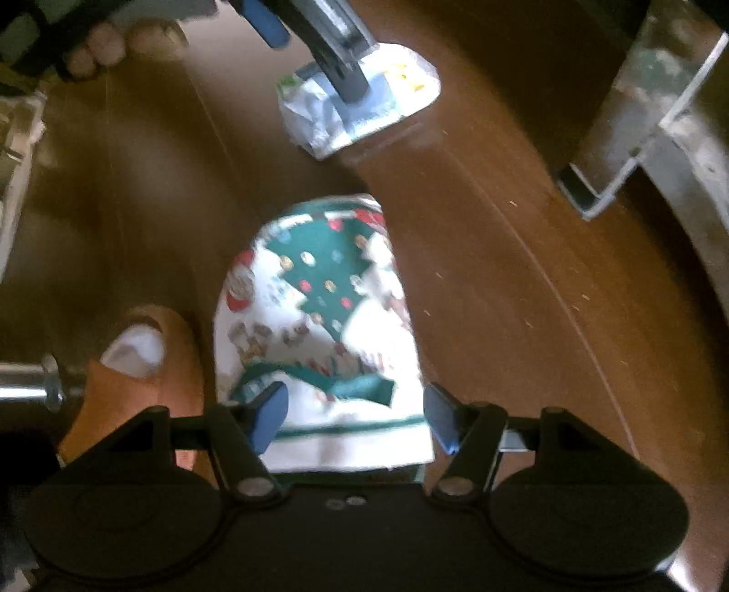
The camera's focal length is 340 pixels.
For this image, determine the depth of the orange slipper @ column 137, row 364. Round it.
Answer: 20 centimeters
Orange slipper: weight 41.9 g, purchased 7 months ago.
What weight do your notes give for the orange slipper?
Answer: The orange slipper's weight is given as 41.9 g.
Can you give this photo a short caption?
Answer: A robot gripper reaches over a festive cloth item on a brown wooden floor.
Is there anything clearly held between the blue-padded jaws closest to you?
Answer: No, the jaws look open, with nothing clearly gripped between them.
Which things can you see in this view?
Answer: I can see a green and white Christmas-patterned cloth item, an orange slipper, a shiny plastic packet, black gripper parts with blue pads, metal furniture parts and a brown floor.
